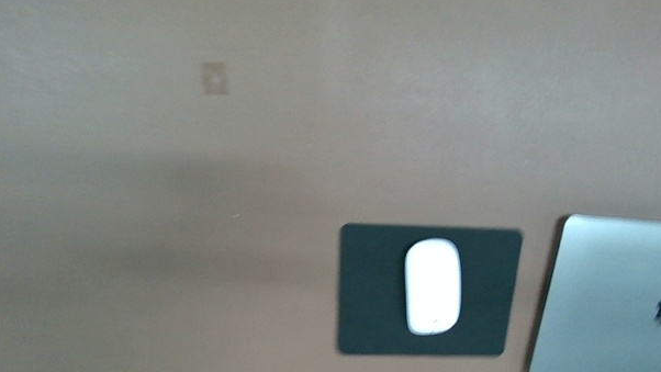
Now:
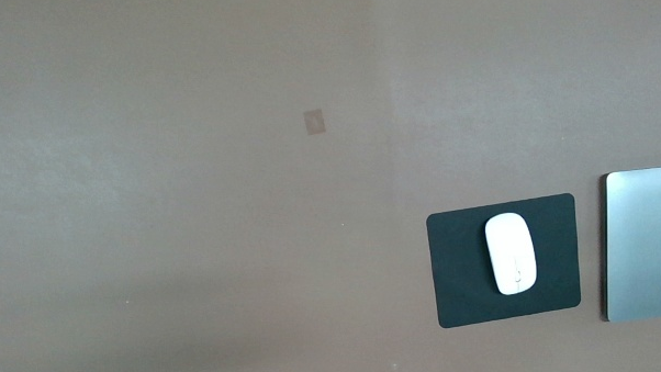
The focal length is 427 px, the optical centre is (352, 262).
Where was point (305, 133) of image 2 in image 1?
[202, 91]
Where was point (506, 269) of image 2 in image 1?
[423, 304]
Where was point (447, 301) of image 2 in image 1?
[350, 325]
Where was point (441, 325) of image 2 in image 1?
[339, 350]
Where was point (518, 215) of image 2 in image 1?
[452, 244]
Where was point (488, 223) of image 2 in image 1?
[413, 247]
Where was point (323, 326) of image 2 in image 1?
[198, 328]
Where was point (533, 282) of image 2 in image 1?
[452, 323]
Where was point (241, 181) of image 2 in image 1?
[111, 138]
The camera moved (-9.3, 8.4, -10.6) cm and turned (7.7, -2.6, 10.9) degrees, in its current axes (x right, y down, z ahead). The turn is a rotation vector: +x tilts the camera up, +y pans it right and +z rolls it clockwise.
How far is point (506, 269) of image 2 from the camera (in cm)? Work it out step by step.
Match in image 1: (423, 304)
Lens distortion: small
Corrected for the turn = (423, 304) rotated by (-7.7, 2.6, -10.9) degrees = (457, 347)
Parallax in y = 347 - 269 = 78 px
Pixels from centre = 347 - 262 = 85 px
Depth = (focal length * move down - pixels from centre * move ahead) / parallax = (427 * 8.4 - 85 * (-10.6)) / 78 = (3586.8 - (-901)) / 78 = 4487.8 / 78 = 57.5 cm
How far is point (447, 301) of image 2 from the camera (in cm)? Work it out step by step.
Match in image 1: (350, 325)
Lens distortion: small
Corrected for the turn = (350, 325) rotated by (-7.7, 2.6, -10.9) degrees = (387, 382)
Parallax in y = 382 - 301 = 81 px
Pixels from centre = 382 - 262 = 120 px
Depth = (focal length * move down - pixels from centre * move ahead) / parallax = (427 * 8.4 - 120 * (-10.6)) / 81 = (3586.8 - (-1272)) / 81 = 4858.8 / 81 = 60.0 cm
